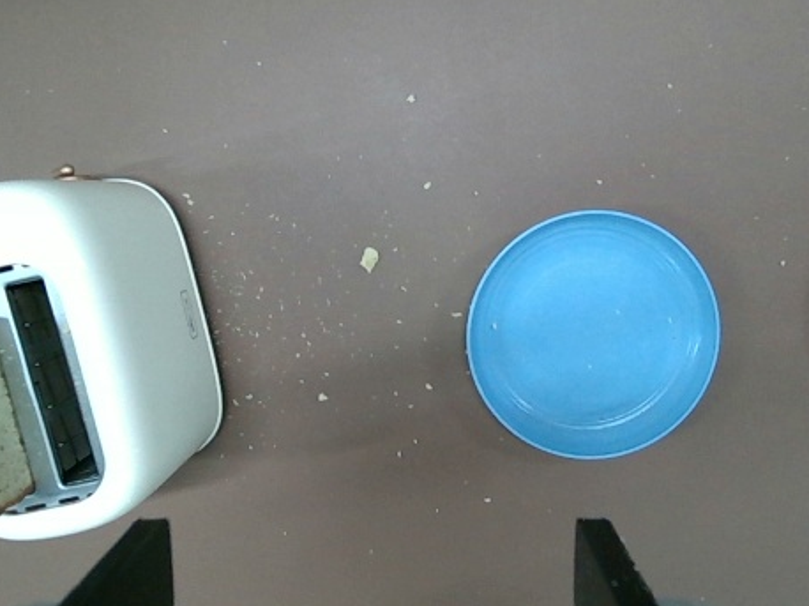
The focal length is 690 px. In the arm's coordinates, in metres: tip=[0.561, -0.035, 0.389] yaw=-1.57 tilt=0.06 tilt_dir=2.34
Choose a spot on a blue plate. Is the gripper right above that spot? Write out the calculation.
Blue plate: at (596, 315)
Spot straight below the gripper: (429, 285)
Offset right in the picture ~ 0.134 m
Offset up in the picture ~ -0.026 m
Picture right, in the arm's axes = (cos(yaw), sin(yaw)) = (cos(-1.57), sin(-1.57)) = (0.001, -1.000)
Picture up, in the arm's axes = (-sin(yaw), cos(yaw)) = (1.000, 0.001)
Move = offset right * picture right + offset up * picture up = 0.134 * (0.001, -1.000) + (-0.026) * (1.000, 0.001) = (-0.026, -0.134) m
New position = tip + move = (0.561, -0.035) + (-0.026, -0.134) = (0.535, -0.169) m
Distance to move = sqrt((-0.026)**2 + (-0.134)**2) = 0.136 m
Lined up (within 0.02 m)? 0.136 >= 0.02, so no
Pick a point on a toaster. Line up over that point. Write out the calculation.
Toaster: at (73, 262)
Spot straight below the gripper: (429, 285)
Offset right in the picture ~ -0.205 m
Offset up in the picture ~ 0.042 m
Picture right, in the arm's axes = (cos(yaw), sin(yaw)) = (cos(-1.57), sin(-1.57)) = (0.001, -1.000)
Picture up, in the arm's axes = (-sin(yaw), cos(yaw)) = (1.000, 0.001)
Move = offset right * picture right + offset up * picture up = -0.205 * (0.001, -1.000) + 0.042 * (1.000, 0.001) = (0.042, 0.205) m
New position = tip + move = (0.561, -0.035) + (0.042, 0.205) = (0.603, 0.170) m
Distance to move = sqrt(0.042**2 + 0.205**2) = 0.209 m
Lined up before the move (within 0.02 m)? 0.209 >= 0.02, so no
